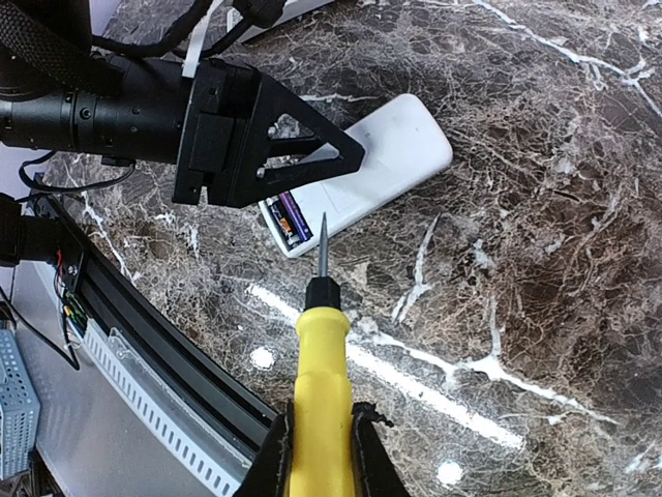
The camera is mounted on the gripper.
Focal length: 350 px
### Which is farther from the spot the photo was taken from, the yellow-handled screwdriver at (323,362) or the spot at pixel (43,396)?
the spot at pixel (43,396)

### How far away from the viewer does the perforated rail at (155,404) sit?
~30.7 cm

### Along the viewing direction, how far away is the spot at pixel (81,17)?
~9.5 cm

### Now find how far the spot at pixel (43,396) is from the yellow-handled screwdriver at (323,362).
~61.9 cm

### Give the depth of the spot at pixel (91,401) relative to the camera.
~36.4 cm

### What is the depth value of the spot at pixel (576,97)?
~17.6 cm

